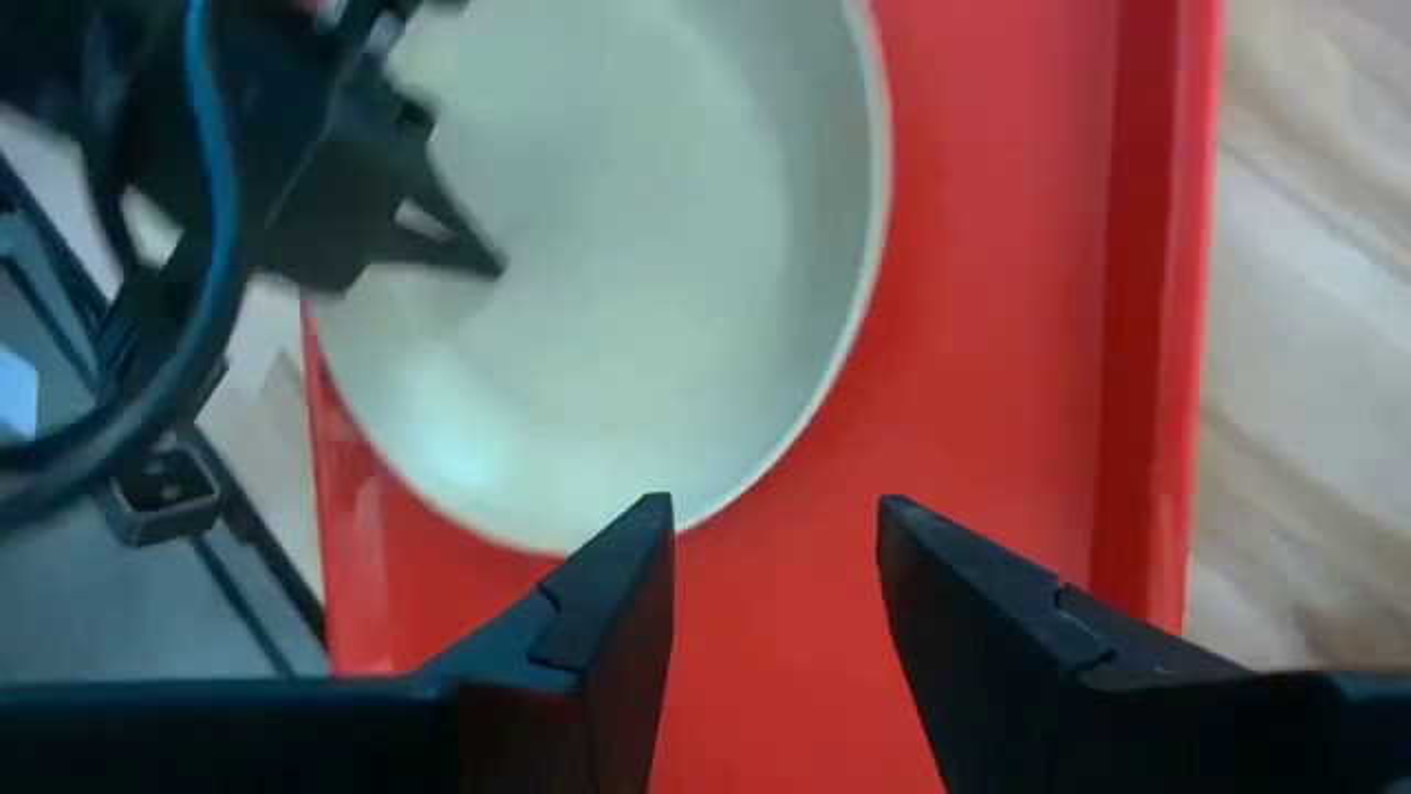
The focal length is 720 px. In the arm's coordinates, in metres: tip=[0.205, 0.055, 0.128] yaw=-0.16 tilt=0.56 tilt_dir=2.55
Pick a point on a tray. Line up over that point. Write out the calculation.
Tray: pixel (1006, 415)
Spot straight below the gripper: (967, 408)
Offset right in the image ≈ 0.011 m
Offset up in the image ≈ -0.001 m
Image right, in the arm's axes = (cos(yaw), sin(yaw)) = (cos(-0.16), sin(-0.16)) = (0.987, -0.159)
Image up, in the arm's axes = (-sin(yaw), cos(yaw)) = (0.159, 0.987)
Move = offset right × image right + offset up × image up = 0.011 × (0.987, -0.159) + (-0.001) × (0.159, 0.987) = (0.011, -0.003) m
New position = tip + move = (0.205, 0.055) + (0.011, -0.003) = (0.216, 0.052) m
Length of the move = √(0.011² + (-0.003)²) = 0.011 m
Lined up already (within 0.02 m)? 0.011 < 0.02, so yes
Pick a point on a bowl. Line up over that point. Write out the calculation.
Bowl: pixel (664, 135)
Spot straight below the gripper: (967, 408)
Offset right in the image ≈ -0.107 m
Offset up in the image ≈ 0.092 m
Image right, in the arm's axes = (cos(yaw), sin(yaw)) = (cos(-0.16), sin(-0.16)) = (0.987, -0.159)
Image up, in the arm's axes = (-sin(yaw), cos(yaw)) = (0.159, 0.987)
Move = offset right × image right + offset up × image up = -0.107 × (0.987, -0.159) + 0.092 × (0.159, 0.987) = (-0.091, 0.108) m
New position = tip + move = (0.205, 0.055) + (-0.091, 0.108) = (0.114, 0.163) m
Length of the move = √((-0.091)² + 0.108²) = 0.141 m
Lined up already (within 0.02 m)? 0.141 ≥ 0.02, so no
